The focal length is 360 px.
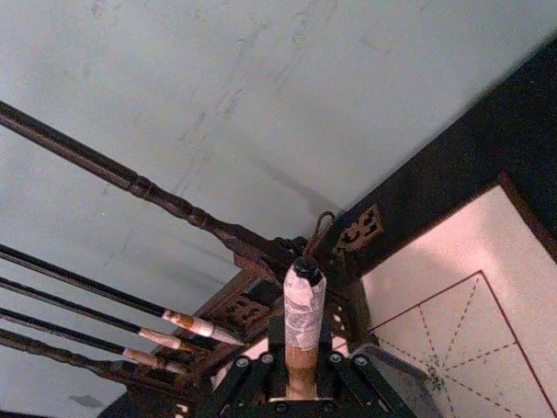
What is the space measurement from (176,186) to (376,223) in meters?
0.21

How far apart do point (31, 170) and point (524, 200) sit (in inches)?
17.10

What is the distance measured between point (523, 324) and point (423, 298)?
7.0cm

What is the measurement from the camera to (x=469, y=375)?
0.695ft

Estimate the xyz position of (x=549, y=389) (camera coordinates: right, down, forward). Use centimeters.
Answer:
(13.6, 9.1, 17.9)

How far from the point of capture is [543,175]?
0.23 metres

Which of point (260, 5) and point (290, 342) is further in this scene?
point (260, 5)

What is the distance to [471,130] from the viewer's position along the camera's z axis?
1.002 feet

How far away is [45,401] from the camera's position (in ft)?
2.57

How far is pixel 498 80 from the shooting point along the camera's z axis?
307 mm

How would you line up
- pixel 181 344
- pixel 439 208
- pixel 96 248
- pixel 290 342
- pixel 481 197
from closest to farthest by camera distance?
1. pixel 290 342
2. pixel 481 197
3. pixel 439 208
4. pixel 181 344
5. pixel 96 248

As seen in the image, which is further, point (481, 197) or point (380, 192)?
point (380, 192)

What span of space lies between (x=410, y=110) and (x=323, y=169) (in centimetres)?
9.8

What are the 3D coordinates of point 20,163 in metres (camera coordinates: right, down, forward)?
(-0.258, -0.046, 0.361)

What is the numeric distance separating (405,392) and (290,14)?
0.27 meters

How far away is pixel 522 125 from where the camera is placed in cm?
26.6

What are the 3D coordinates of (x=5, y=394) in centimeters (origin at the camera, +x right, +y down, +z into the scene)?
(-56.7, 38.7, 75.1)

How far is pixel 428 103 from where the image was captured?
32.1 centimetres

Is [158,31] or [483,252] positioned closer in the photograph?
[483,252]

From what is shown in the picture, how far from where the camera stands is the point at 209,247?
450mm

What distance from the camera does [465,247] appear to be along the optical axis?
25.3 centimetres

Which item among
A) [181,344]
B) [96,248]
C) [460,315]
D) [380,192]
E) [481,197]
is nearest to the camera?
[460,315]

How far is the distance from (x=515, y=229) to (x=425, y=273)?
0.07 m
